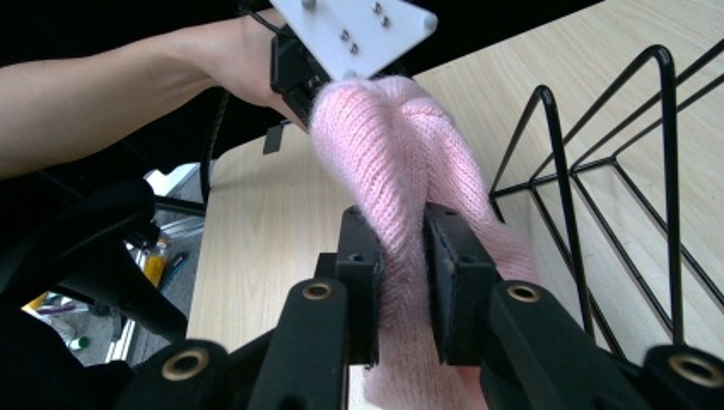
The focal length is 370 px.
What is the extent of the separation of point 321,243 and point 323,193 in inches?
2.26

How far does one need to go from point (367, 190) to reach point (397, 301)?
2.9 centimetres

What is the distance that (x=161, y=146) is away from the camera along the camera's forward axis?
1330 mm

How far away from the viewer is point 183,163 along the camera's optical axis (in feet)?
4.627

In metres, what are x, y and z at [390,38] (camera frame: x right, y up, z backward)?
(0.014, 0.079, -0.174)

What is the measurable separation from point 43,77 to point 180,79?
0.116 m

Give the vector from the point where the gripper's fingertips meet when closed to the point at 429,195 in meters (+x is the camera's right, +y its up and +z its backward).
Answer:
(0.014, 0.012, -0.013)

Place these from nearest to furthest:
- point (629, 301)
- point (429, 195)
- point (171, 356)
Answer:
point (171, 356) → point (429, 195) → point (629, 301)

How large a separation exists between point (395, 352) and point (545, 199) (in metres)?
0.233

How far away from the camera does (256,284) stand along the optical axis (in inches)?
13.31

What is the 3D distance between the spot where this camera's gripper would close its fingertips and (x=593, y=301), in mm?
187

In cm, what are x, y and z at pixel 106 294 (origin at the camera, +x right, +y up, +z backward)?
(-33.3, -11.6, -48.2)

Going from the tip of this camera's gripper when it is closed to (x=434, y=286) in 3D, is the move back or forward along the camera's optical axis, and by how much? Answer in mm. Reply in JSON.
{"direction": "back", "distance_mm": 20}

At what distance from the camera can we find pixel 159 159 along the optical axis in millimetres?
1416

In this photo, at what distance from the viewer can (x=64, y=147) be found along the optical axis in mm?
340

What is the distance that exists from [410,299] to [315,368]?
0.046m

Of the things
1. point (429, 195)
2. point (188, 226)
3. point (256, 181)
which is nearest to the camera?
point (429, 195)

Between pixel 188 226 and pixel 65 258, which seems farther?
pixel 188 226

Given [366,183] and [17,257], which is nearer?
[366,183]

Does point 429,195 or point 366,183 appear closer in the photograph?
point 366,183

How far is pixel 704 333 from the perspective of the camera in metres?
0.205

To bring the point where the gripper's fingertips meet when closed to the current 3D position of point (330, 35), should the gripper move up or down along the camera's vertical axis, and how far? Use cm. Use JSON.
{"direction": "up", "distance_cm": 8.8}

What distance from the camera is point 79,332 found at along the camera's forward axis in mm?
1454

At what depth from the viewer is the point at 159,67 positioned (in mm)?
284

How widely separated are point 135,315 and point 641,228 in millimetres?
601

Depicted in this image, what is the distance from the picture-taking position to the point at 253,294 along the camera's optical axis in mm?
333

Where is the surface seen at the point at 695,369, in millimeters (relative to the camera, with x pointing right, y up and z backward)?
(49, -24, -53)
